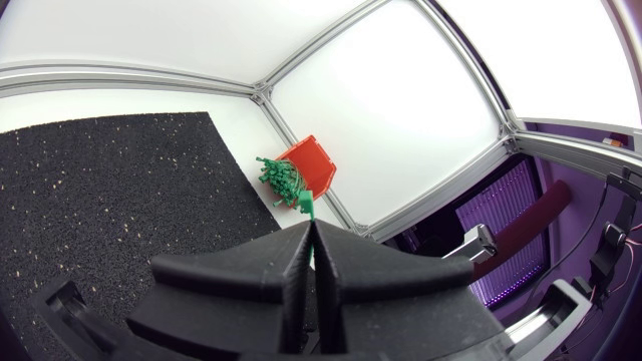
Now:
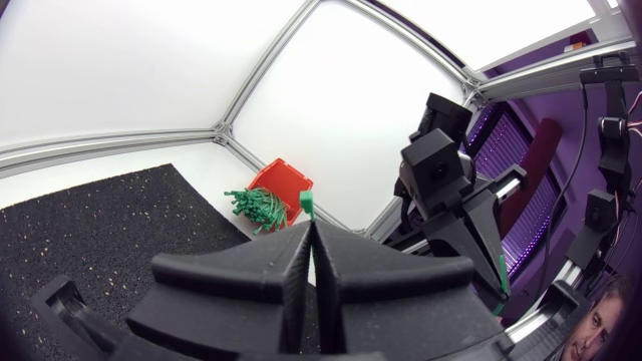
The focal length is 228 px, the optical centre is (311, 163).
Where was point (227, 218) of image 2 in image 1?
[250, 182]
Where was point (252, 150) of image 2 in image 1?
[285, 118]
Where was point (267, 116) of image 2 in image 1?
[310, 90]
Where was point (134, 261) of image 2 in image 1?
[154, 209]
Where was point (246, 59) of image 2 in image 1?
[307, 29]
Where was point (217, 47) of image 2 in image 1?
[285, 10]
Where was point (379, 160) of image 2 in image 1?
[403, 167]
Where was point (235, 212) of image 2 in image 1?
[261, 178]
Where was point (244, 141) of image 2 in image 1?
[280, 107]
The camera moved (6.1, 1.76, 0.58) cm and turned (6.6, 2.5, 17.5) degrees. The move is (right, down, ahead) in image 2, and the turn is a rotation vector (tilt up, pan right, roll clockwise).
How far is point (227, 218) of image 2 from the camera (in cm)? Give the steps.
Match in image 1: (250, 182)
Lens distortion: too large to triangulate
Estimated depth: about 50.7 cm
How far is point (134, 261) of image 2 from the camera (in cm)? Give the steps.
Match in image 1: (154, 209)
Lens distortion: too large to triangulate
Estimated depth: about 24.4 cm
